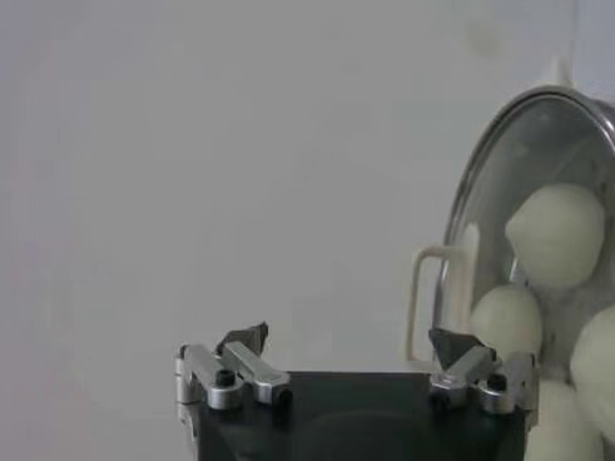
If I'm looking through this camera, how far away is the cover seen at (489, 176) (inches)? 13.8
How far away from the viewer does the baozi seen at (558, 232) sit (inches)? 11.0
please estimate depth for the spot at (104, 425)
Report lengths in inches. 23.3
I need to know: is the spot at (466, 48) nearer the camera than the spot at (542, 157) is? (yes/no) No.
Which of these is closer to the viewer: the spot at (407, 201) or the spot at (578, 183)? spot at (578, 183)
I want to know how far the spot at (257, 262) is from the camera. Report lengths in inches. 23.2
